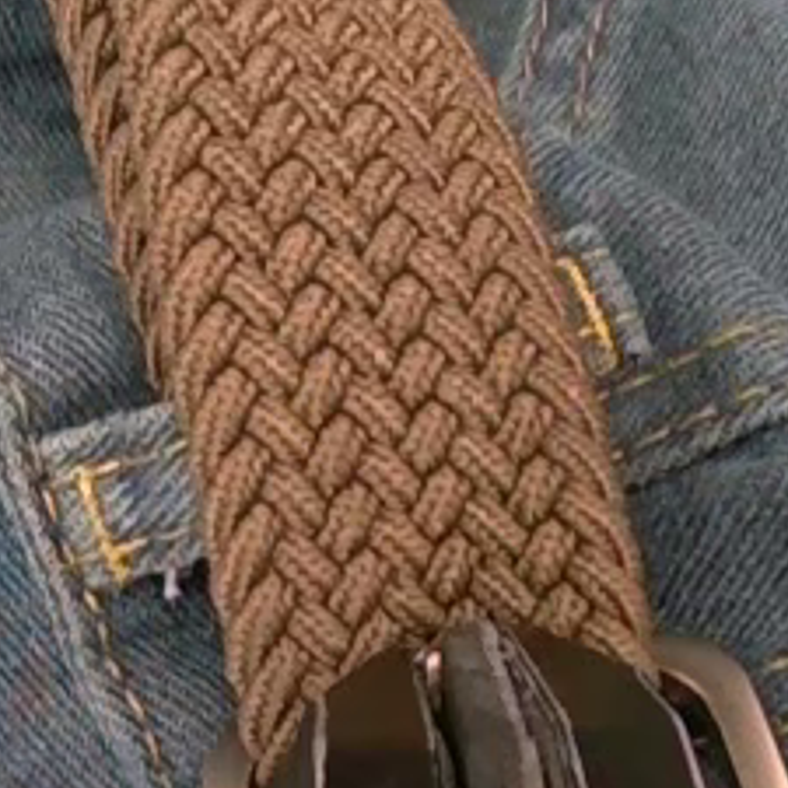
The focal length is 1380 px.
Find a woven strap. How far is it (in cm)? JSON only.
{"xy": [309, 180], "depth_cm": 11.3}
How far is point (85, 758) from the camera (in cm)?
11.3
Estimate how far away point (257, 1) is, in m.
0.12
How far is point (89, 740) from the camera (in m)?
0.11
